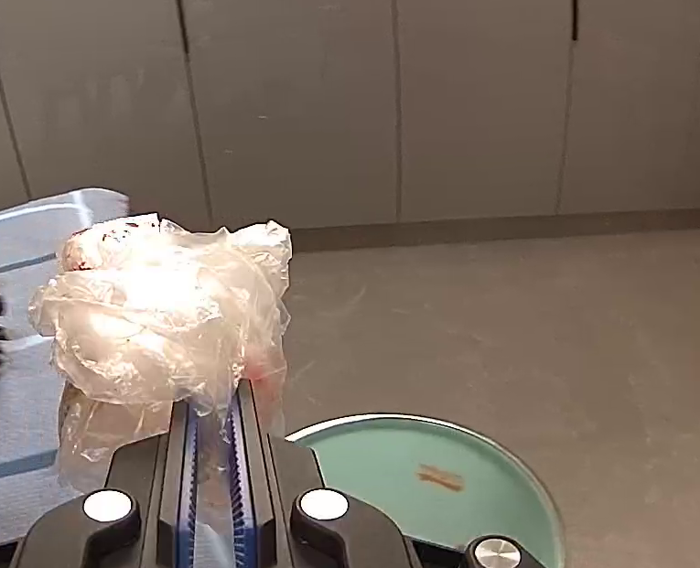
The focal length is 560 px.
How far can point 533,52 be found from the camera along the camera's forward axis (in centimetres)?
109.4

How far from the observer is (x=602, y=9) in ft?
3.438

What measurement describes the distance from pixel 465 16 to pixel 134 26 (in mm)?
666

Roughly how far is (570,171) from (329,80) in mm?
610

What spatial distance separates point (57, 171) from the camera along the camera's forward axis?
1.121 meters

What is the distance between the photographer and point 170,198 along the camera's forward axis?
1.194 m

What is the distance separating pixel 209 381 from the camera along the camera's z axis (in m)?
0.120

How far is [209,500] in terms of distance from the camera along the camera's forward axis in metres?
0.119

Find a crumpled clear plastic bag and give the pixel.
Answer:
(166,306)

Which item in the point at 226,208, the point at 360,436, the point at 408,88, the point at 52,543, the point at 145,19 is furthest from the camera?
the point at 226,208

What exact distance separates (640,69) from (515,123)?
1.179ft

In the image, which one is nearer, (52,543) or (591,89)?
(52,543)

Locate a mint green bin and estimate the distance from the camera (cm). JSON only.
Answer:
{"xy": [442, 480], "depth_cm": 41.3}

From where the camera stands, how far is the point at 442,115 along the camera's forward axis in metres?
1.157

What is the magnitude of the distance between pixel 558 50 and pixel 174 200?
91.7 cm

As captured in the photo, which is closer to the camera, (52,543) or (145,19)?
(52,543)

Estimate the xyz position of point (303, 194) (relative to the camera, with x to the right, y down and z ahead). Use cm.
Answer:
(-10.0, -19.5, 122.5)

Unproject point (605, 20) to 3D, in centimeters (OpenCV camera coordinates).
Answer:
(59.8, -55.0, 106.2)

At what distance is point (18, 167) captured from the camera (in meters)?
1.101
